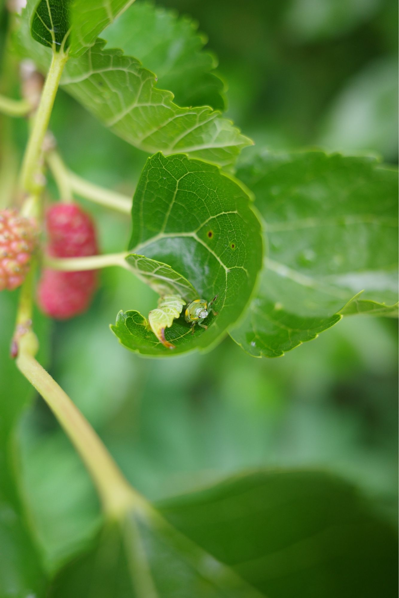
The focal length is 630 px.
the unripe pink mulberry located at (65, 245) len = 2.2 centimeters.
the unripe pink mulberry located at (65, 245) width = 1.0 centimeters.
greater camera distance (the unripe pink mulberry located at (65, 245), the green stem located at (83, 440)) = The unripe pink mulberry.
